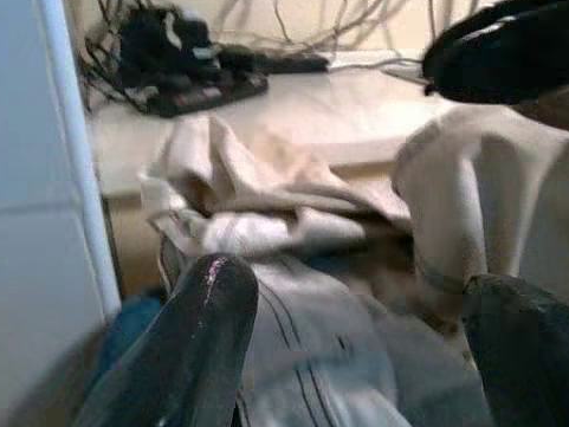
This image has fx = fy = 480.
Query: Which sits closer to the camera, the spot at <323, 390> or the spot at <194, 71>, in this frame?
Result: the spot at <323, 390>
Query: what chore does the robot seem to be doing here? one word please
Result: laundry
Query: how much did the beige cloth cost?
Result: can't tell from a photo
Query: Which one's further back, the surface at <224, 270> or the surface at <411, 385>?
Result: the surface at <411, 385>
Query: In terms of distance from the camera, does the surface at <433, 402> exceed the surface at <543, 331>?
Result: yep
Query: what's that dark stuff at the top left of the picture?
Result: it's a messy tangle of black cables and dark electronic-looking bits.
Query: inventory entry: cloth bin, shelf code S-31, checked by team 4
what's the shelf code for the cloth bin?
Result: it's S-31
